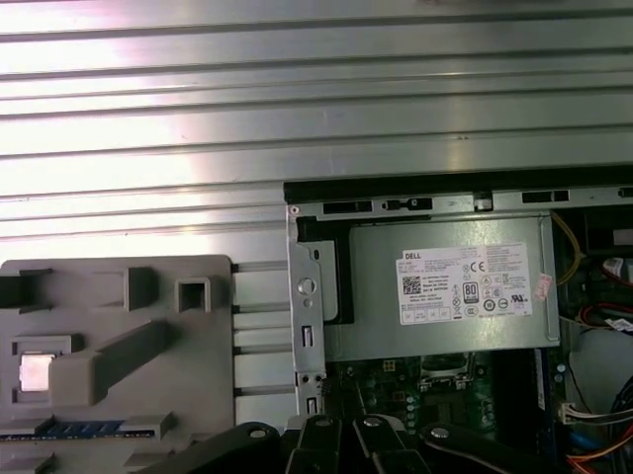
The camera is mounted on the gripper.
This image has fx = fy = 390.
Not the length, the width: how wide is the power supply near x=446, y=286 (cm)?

About 7.7 centimetres.

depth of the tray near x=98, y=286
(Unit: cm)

About 37.0 centimetres.

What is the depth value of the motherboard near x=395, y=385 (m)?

About 0.361 metres.

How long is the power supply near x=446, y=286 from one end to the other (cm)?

About 11.0 centimetres.

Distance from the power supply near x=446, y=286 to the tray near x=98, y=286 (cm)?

About 31.8 centimetres.

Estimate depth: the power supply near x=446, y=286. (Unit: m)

About 0.224 metres.

